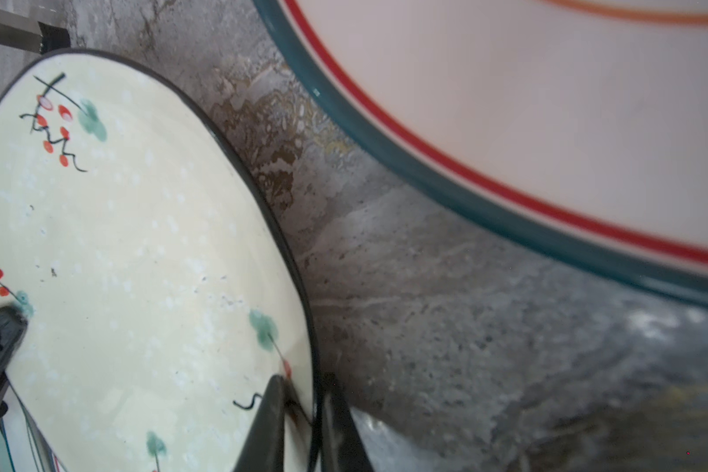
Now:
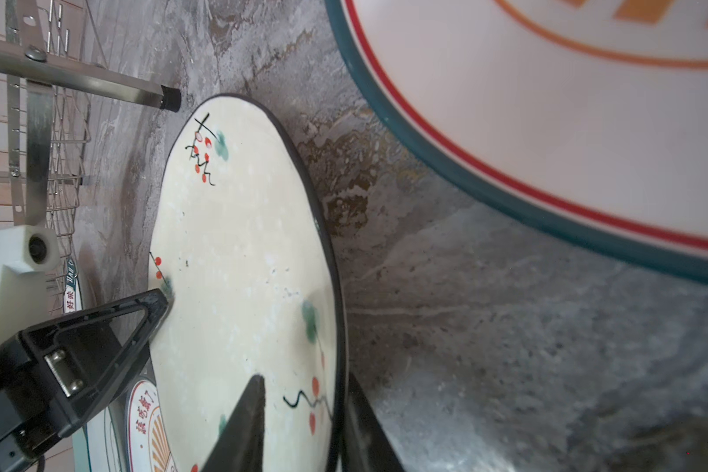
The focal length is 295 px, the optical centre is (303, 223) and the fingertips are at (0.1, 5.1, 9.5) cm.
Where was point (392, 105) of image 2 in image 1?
[323, 75]
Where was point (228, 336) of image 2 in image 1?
[142, 351]
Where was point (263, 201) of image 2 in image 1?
[175, 195]
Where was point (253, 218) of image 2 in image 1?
[161, 217]
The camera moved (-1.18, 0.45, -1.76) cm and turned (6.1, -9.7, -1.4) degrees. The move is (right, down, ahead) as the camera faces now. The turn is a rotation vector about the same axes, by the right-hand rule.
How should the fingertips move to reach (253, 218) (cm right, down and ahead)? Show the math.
In image 1: (161, 217)
Lens distortion: small
With the camera's turn undone = (161, 217) rotated by (-6.1, 9.7, 1.4) degrees = (218, 245)
Disparity in x = 218 - 253 = -35 px
Pixels from centre = 218 - 303 = -85 px
Depth = (focal length * move right - pixels from centre * move ahead) / disparity = (295 * (-1.18) - (-85) * (-1.76)) / (-35) = (-348.1 - 149.6) / (-35) = -497.7 / (-35) = 14.2 cm
Right of the camera = (x - centre x) * depth / focal length = (253 - 303) * 14.2 / 295 = -2.4 cm
Down from the camera = (y - centre y) * depth / focal length = (218 - 223) * 14.2 / 295 = -0.2 cm
Offset = (right, down, depth) - fingertips = (-2.4, -0.2, 14.2) - (0.1, 5.1, 9.5) = (-2.5, -5.3, 4.7) cm
Between the fingers? no
